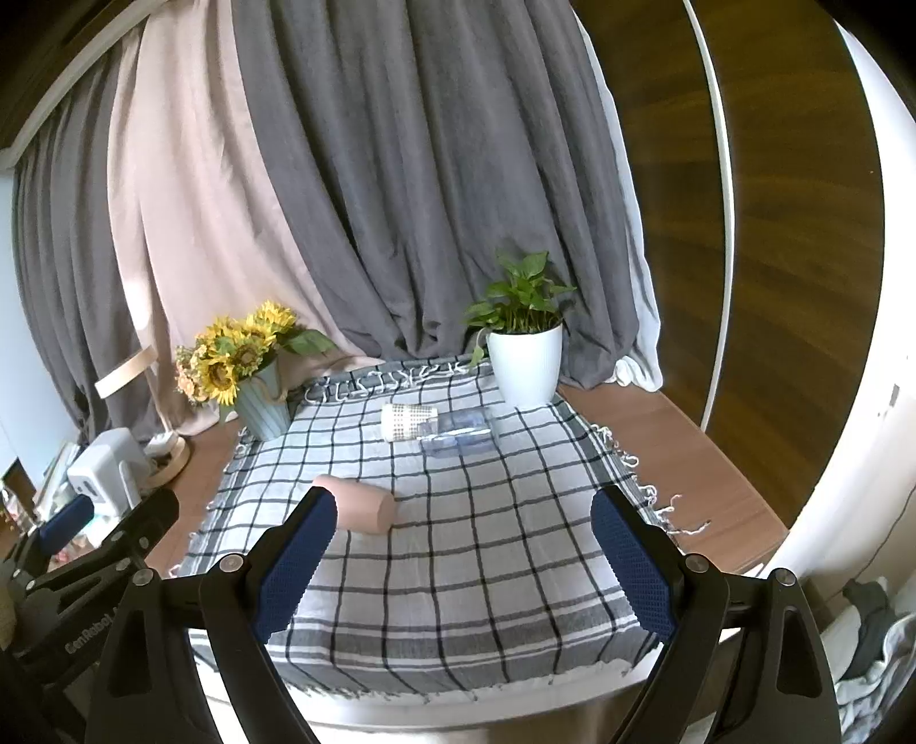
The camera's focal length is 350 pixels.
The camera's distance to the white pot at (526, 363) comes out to 23.1 inches.
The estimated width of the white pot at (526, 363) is 4.7 inches.
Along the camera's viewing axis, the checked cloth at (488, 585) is 13.7 inches out.
